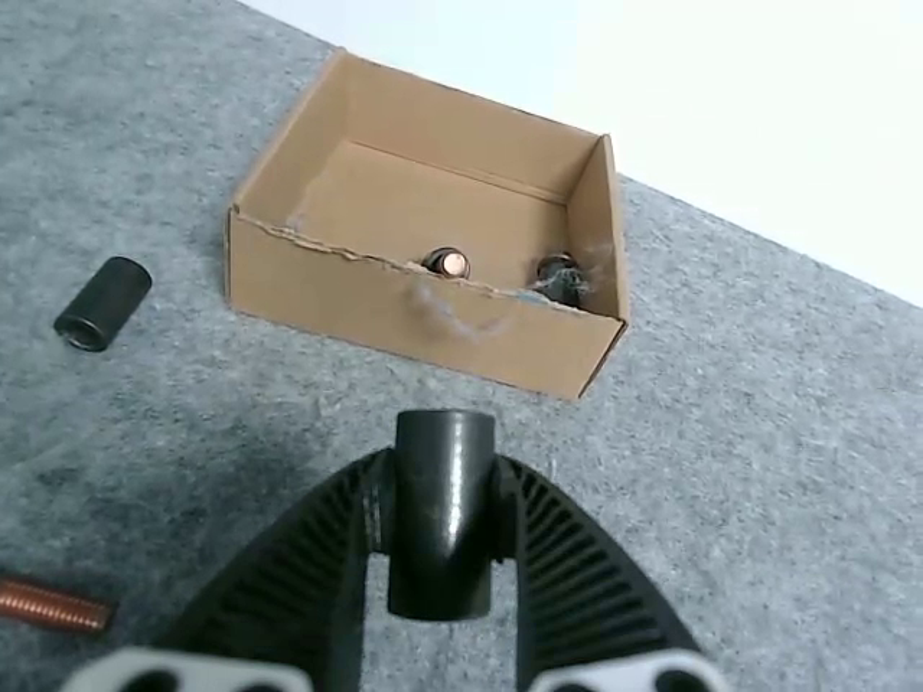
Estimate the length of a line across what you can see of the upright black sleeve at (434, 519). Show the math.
True span: about 3.7 cm
Endpoints: (434, 410), (434, 620)
Span in pixels = 620 - 410 = 210 px
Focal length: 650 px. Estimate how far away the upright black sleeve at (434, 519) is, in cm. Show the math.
Depth = focal length * true span / span in pixels = 650 * 3.7 / 210 = 11.5 cm
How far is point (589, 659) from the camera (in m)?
0.078
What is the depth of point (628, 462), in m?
0.263
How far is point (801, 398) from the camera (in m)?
0.324
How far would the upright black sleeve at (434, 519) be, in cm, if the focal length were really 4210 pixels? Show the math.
Depth = focal length * true span / span in pixels = 4210 * 3.7 / 210 = 74.2 cm
